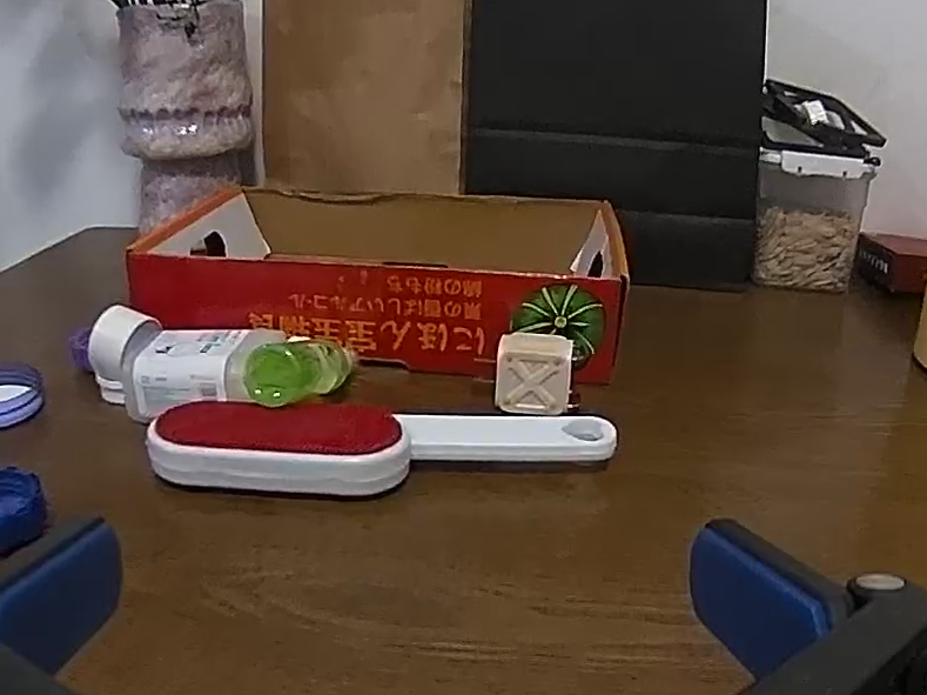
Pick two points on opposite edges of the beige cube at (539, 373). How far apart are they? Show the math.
True size ≈ 4.5 cm
Edges: (494, 370), (572, 376)
Apparent size = √((572 - 494)² + (376 - 370)²) = 78 px
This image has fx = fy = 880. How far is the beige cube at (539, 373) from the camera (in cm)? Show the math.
Depth = focal length × true size / apparent size = 880 × 4.5 / 78 = 50.8 cm
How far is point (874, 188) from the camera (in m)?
0.806
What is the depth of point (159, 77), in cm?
77.5
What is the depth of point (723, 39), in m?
0.682
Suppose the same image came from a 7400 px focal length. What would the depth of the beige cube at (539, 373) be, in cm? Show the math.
Depth = focal length × true size / apparent size = 7400 × 4.5 / 78 = 426.9 cm
